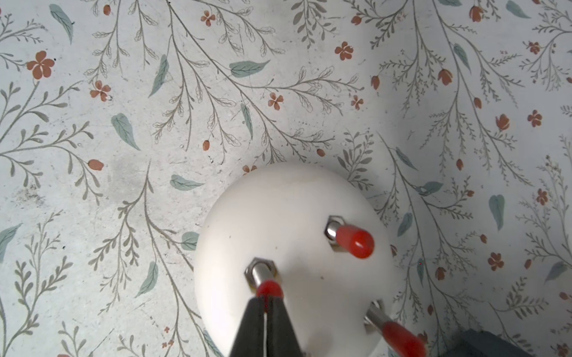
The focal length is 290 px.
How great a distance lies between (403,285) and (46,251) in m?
0.29

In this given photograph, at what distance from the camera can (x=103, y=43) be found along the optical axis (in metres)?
0.21

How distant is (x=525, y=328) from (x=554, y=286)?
50 millimetres

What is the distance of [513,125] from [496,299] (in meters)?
0.16

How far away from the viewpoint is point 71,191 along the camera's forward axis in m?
0.21

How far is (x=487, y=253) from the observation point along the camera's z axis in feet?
0.97

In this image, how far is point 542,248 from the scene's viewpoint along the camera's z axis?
31.2 centimetres

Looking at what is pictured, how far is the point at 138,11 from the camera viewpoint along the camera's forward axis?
0.714ft

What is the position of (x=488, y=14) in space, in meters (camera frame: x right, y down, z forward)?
(0.208, -0.159, 0.297)

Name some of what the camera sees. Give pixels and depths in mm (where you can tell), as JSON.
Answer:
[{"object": "red sleeve", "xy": [268, 287]}, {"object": "white dome", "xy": [297, 200], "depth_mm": 152}]

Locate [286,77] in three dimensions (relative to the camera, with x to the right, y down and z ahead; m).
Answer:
(-0.001, -0.084, 0.248)

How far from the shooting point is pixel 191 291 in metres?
0.23

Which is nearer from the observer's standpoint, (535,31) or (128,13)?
(128,13)

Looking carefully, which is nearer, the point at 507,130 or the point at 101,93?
the point at 101,93

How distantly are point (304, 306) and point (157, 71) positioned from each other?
0.641 feet

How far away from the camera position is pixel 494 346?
26.4 cm

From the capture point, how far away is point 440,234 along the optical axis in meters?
0.28

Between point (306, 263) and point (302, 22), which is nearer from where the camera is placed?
point (306, 263)
